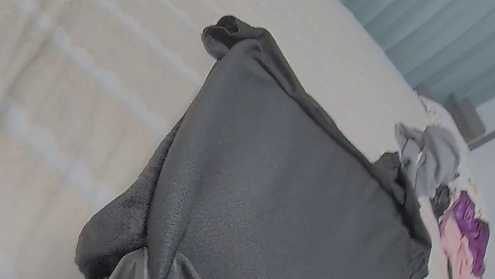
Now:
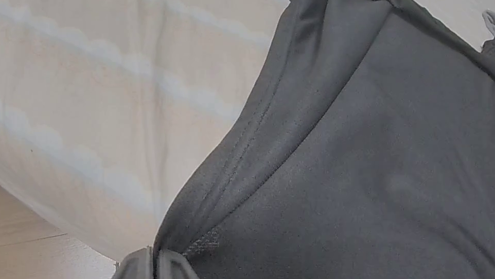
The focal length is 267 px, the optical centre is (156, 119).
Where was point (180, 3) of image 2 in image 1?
[66, 39]
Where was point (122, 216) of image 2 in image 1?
out of view
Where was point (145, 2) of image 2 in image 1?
[33, 28]
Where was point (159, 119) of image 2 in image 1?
out of view
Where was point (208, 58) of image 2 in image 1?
[63, 102]
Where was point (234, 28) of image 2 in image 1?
[106, 79]
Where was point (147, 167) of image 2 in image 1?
out of view
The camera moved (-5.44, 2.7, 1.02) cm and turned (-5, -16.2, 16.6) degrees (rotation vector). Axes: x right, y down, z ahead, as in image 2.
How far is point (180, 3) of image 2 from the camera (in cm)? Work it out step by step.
Match in image 1: (66, 39)
Lens distortion: too large to triangulate
Estimated depth ≈ 21.7 cm
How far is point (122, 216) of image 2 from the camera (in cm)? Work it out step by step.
Match in image 1: out of view, so can't triangulate
Estimated depth ≈ 15.1 cm
